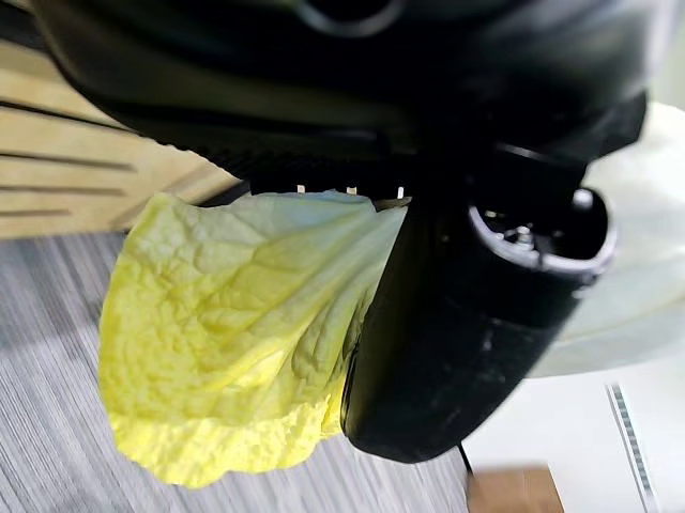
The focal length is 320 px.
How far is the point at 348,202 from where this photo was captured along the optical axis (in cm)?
9.0

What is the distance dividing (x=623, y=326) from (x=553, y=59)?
78mm

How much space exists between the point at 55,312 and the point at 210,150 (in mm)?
821

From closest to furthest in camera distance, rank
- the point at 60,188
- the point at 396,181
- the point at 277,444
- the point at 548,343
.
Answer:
the point at 548,343, the point at 396,181, the point at 277,444, the point at 60,188

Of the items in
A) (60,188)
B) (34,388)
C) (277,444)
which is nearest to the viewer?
(277,444)

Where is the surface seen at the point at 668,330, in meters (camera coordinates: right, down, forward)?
(0.082, 0.016, 0.085)

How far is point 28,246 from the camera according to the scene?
2.083ft

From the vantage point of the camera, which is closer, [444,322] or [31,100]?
[444,322]

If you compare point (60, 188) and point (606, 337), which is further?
point (60, 188)

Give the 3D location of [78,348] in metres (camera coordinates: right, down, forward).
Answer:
(-0.571, 0.162, 0.655)

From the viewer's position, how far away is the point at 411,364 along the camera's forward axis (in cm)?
6.4

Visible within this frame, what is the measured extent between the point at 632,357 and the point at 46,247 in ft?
3.030

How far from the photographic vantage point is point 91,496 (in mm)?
592

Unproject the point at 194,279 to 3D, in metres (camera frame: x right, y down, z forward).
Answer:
(-0.043, 0.003, 0.084)

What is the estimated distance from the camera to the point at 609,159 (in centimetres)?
8.1

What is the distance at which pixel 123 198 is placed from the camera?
1.909 feet

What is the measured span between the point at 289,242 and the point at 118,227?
0.827m

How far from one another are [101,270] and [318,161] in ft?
2.915

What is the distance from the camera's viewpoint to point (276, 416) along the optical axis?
96mm

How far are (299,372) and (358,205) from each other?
0.049 metres

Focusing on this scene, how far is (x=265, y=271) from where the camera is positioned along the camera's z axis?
86 mm

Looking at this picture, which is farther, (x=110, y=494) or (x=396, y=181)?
(x=110, y=494)

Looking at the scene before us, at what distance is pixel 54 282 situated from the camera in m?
0.653
